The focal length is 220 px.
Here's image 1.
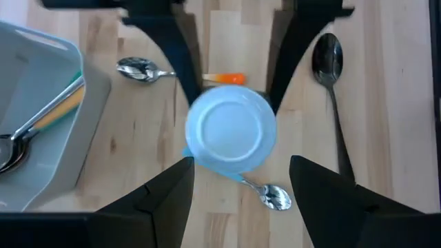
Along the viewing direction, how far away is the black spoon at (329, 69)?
Approximately 0.294 m.
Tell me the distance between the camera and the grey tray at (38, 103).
About 0.303 m.
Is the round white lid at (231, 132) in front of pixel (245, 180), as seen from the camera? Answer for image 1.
Yes.
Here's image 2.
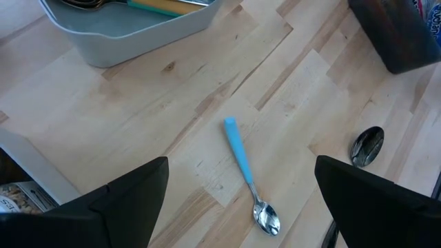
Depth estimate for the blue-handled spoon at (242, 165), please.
Estimated at 0.285 m.
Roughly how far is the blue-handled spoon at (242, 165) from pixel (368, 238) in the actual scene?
Best guess: 0.212 m.
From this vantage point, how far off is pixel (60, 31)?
About 0.261 m.
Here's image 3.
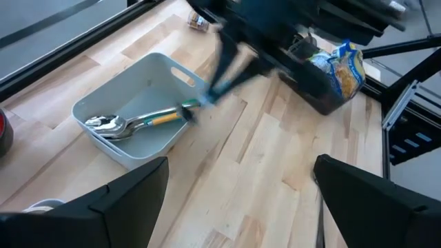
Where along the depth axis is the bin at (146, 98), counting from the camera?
The bin at (146, 98) sits about 0.449 m away.
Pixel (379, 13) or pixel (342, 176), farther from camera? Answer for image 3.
Pixel (379, 13), it's more distant.
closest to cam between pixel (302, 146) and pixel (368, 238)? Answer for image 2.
Pixel (368, 238), by the look of it.
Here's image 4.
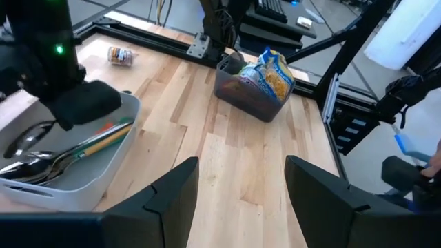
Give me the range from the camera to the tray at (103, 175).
It's about 0.308 m away.
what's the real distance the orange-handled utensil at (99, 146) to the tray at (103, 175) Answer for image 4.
approx 0.082 m
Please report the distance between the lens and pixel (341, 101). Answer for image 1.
It's 0.310 m away.
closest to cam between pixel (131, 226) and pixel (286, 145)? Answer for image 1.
Going with pixel (131, 226).
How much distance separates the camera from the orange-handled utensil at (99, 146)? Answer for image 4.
Looks like 0.371 m.
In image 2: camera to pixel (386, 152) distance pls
Roughly 0.367 m from the viewpoint.
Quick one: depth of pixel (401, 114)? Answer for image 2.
The depth is 0.396 m.
